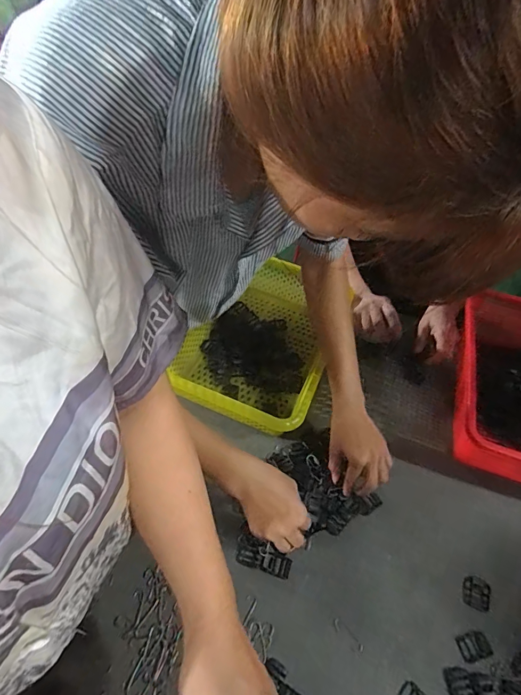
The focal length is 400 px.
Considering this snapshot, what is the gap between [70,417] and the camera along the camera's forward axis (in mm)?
220

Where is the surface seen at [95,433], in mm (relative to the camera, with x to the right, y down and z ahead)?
(-97, 50, 236)

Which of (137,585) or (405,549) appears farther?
(405,549)

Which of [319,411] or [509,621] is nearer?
[509,621]

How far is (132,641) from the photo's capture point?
1.599ft

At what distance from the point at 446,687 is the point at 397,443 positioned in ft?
1.054

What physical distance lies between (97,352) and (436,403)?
2.112ft

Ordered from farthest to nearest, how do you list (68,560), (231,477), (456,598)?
(456,598) → (231,477) → (68,560)

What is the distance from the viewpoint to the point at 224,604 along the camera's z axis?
309mm

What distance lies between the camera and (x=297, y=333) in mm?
812

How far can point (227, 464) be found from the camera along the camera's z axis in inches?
18.87

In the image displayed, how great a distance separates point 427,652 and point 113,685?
380 millimetres

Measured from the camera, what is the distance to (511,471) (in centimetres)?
61.9

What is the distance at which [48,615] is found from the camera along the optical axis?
0.257 metres

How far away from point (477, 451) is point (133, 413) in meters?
0.524

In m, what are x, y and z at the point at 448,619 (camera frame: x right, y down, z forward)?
(0.245, 0.355, 0.524)

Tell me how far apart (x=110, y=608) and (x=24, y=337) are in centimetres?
46.2

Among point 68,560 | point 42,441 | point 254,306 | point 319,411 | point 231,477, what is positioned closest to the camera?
point 42,441

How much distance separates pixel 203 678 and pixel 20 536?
183 mm

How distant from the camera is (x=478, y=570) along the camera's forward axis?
560 millimetres

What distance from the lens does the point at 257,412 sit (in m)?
0.601

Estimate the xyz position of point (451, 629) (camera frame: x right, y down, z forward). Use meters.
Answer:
(0.246, 0.363, 0.517)

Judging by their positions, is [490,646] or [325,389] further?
[325,389]
